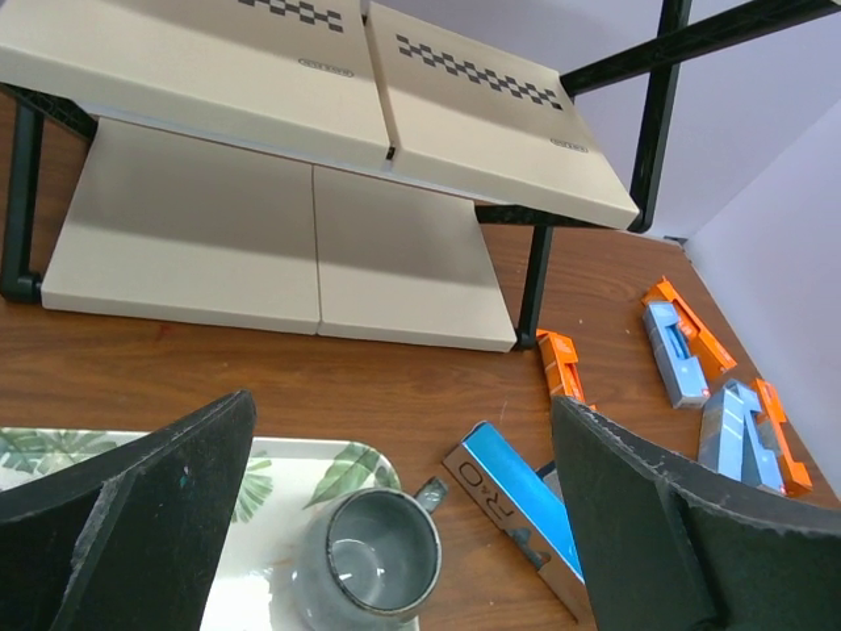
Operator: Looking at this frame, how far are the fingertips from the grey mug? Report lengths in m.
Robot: 0.300 meters
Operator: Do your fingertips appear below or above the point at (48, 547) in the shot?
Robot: above
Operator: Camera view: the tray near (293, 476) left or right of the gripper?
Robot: left
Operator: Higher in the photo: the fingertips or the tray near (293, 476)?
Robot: the fingertips
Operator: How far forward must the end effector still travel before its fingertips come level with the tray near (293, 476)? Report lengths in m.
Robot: 0.105 meters
